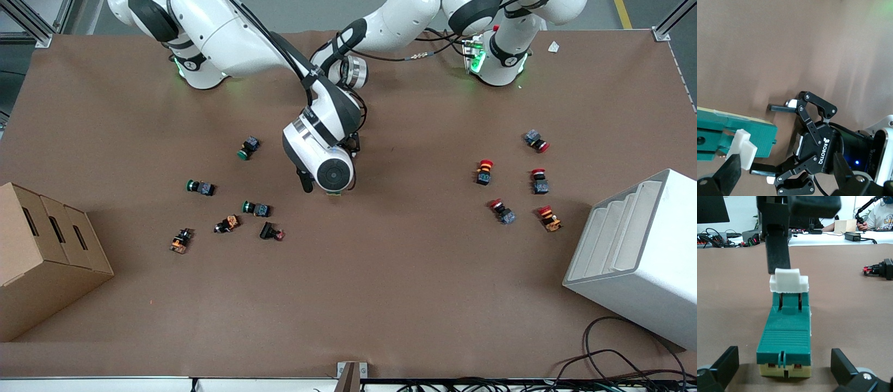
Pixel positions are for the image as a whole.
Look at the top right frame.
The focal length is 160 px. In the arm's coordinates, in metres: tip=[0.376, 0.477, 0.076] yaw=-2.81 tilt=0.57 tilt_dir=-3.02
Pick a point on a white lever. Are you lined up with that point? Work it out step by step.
White lever: pixel (744, 149)
Spot straight below the gripper: (768, 137)
Offset right in the image ≈ -0.040 m
Offset up in the image ≈ 0.017 m (measured in the arm's xy plane; from this camera angle, the point appears below the landing spot)
Image right, in the arm's axes = (cos(yaw), sin(yaw)) = (cos(-2.81), sin(-2.81)) = (-0.946, -0.326)
Image up, in the arm's axes = (-sin(yaw), cos(yaw)) = (0.326, -0.946)
Move = offset right · image right + offset up · image up = -0.040 · (-0.946, -0.326) + 0.017 · (0.326, -0.946) = (0.043, -0.003) m
Target = tip + move = (0.376, 0.477) + (0.043, -0.003) = (0.419, 0.474) m
Distance to move = √(0.043² + (-0.003)²) = 0.043 m
Lined up (within 0.02 m)? 0.043 ≥ 0.02, so no
